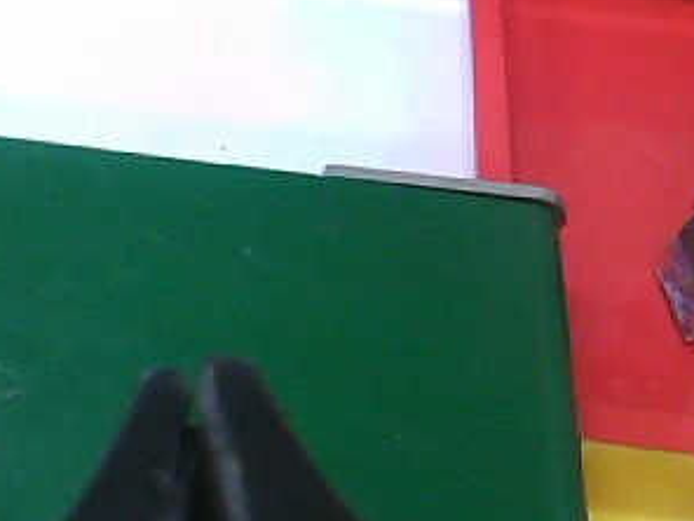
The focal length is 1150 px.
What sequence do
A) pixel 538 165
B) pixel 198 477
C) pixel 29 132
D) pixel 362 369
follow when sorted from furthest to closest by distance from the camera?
pixel 538 165
pixel 29 132
pixel 362 369
pixel 198 477

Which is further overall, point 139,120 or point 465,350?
point 139,120

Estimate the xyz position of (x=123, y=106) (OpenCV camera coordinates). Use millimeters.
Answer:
(-91, -62, 463)

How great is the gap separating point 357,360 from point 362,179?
64 millimetres

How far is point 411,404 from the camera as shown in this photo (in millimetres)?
342

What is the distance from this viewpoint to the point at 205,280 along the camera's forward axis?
35.0 cm

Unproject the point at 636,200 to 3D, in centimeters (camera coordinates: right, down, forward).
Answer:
(11.4, -2.5, 48.1)

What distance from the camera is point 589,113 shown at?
0.501 m

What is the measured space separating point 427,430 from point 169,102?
19.5 centimetres

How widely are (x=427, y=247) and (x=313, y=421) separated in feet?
0.230

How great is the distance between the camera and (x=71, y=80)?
465 millimetres

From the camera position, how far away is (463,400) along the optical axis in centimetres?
34.6

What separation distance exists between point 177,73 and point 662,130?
0.204 meters

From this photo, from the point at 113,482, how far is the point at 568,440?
0.272m

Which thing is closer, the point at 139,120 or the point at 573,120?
the point at 139,120

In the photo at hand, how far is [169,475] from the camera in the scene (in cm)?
9.0

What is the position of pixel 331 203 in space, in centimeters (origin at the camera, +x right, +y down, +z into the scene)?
(-0.5, -1.8, 37.1)

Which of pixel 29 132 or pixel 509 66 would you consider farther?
pixel 509 66

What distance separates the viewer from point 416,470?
0.332 metres

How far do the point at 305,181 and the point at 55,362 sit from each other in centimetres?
10.0

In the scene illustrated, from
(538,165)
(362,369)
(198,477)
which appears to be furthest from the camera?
(538,165)

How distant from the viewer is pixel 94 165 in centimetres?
36.3

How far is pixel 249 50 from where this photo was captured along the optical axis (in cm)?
49.1
